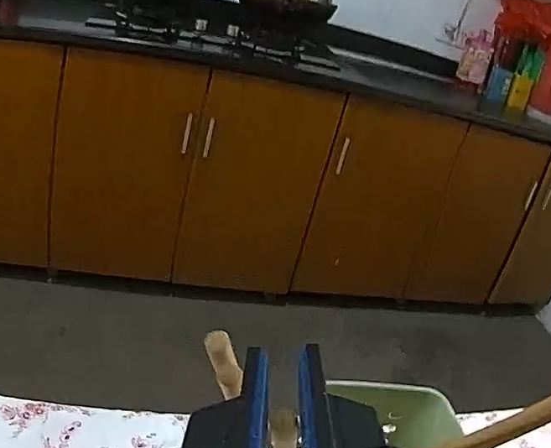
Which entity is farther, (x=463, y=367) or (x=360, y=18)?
(x=360, y=18)

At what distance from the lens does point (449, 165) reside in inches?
61.26

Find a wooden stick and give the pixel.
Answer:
[538,405]

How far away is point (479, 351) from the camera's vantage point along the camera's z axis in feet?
5.666

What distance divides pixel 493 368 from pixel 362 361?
50.9cm

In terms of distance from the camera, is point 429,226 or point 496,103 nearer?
point 429,226

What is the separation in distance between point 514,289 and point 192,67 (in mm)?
1472

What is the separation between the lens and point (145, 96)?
127.6 cm

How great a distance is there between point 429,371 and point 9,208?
1.371 m

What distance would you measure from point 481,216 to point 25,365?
1484mm

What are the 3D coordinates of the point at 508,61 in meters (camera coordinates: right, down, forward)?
(0.949, -0.667, 1.891)

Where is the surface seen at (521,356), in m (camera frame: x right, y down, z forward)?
(0.922, 0.497, 1.745)

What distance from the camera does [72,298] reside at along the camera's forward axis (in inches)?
57.66

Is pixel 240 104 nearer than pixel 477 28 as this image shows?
Yes

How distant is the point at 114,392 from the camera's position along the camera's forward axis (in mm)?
1194

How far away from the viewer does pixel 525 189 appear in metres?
1.658

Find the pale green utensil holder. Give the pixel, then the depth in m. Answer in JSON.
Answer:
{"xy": [396, 409], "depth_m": 0.302}

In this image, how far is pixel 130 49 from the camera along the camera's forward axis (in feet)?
3.965

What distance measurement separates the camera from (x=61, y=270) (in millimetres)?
1506
